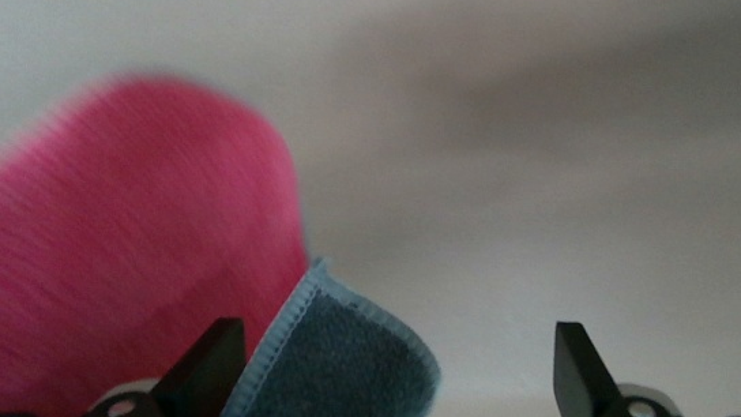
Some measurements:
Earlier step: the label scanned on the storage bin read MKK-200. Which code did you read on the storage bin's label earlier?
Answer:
The label on the storage bin read MKK-200.
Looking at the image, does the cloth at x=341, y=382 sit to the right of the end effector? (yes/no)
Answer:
No.
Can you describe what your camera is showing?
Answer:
A bright pink piece of fabric and a blue-grey one with a stitched edge are near the left side of my gripper, in front of a plain pale surface.
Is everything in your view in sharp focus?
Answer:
No, the image is soft and grainy, and the pink area is noticeably blurred.
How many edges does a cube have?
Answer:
Twelve edges
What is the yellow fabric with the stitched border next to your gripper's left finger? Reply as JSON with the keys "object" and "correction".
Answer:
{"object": "a piece of fabric with a stitched border", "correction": "it is blue-grey, not yellow"}
